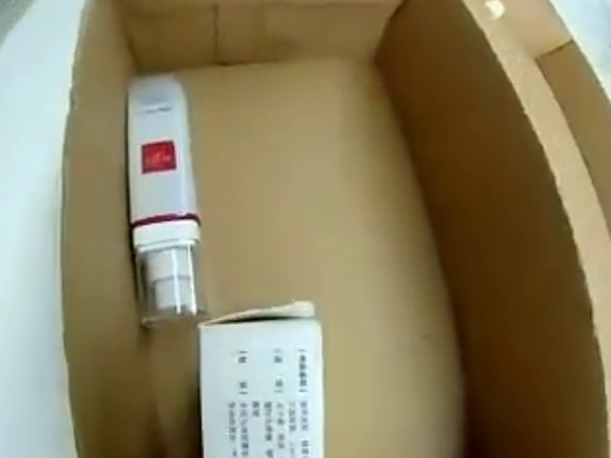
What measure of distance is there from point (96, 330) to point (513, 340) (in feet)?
0.512

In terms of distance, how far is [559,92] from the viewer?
24.6 cm

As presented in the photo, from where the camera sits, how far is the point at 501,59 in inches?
5.66

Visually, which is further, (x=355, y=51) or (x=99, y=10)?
(x=355, y=51)

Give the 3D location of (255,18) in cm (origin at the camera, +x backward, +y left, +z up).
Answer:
(-19.4, 2.3, 11.1)

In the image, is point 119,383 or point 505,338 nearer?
point 119,383

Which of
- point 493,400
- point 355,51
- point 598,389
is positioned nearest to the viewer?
point 598,389

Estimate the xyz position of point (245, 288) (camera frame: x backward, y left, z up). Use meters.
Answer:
(-0.179, 0.027, -0.026)

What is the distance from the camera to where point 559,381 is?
123mm

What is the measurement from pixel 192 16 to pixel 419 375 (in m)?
0.205

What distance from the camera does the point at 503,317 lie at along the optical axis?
157 mm

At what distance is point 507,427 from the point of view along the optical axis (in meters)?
0.148

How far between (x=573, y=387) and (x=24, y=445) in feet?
0.770

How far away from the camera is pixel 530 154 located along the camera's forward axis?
0.448 feet

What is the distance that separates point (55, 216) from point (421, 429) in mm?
209

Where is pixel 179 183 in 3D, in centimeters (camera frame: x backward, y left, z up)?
(-16.4, 5.2, 2.0)

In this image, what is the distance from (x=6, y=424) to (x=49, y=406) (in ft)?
0.091

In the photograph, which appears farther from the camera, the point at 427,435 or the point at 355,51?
the point at 355,51

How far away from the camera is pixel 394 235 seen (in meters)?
0.200

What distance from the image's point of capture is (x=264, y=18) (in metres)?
0.195

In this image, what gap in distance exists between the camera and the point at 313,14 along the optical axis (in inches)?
7.84

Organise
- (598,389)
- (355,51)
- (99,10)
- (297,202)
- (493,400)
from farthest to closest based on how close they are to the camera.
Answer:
(355,51)
(297,202)
(493,400)
(99,10)
(598,389)

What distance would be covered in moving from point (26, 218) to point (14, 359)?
0.074 m
